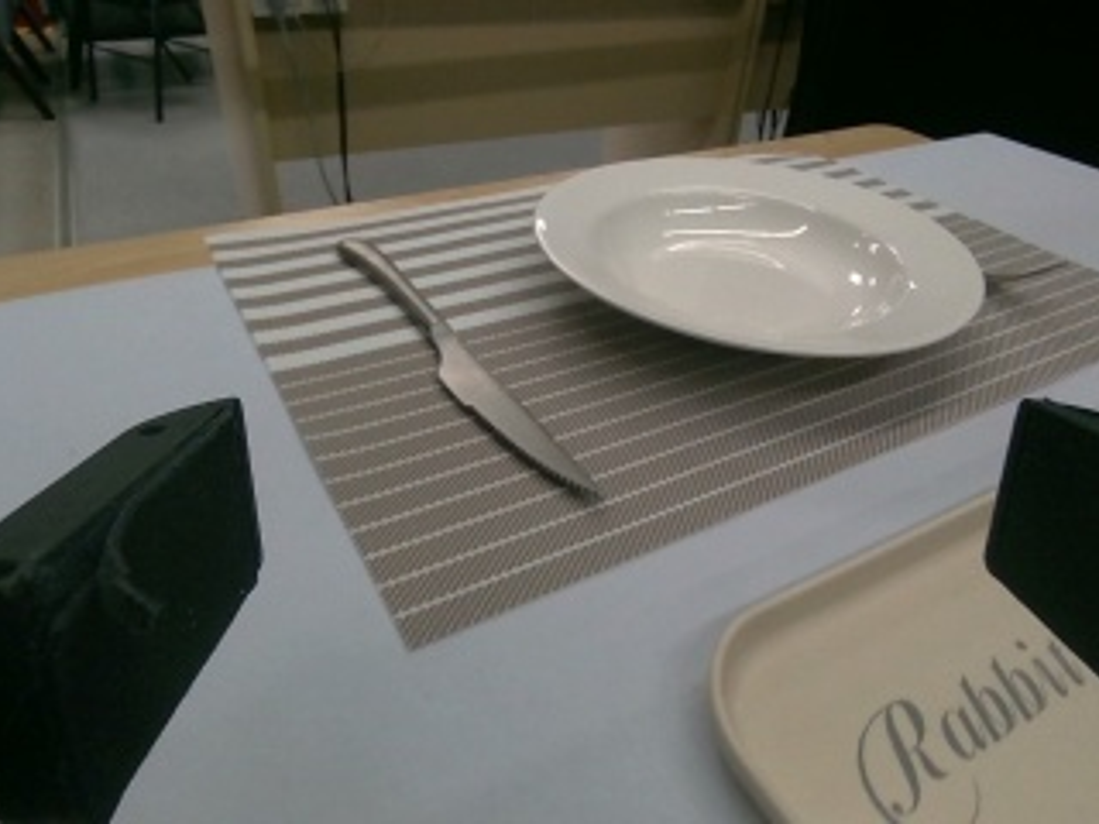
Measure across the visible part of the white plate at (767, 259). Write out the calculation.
True size ≈ 20.6 cm
Edge pixels: (535, 216), (981, 297)
Size in the image = √((981 - 535)² + (297 - 216)²) = 453 px
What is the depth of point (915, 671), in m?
0.210
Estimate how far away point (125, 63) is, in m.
3.320
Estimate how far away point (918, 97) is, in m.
1.326
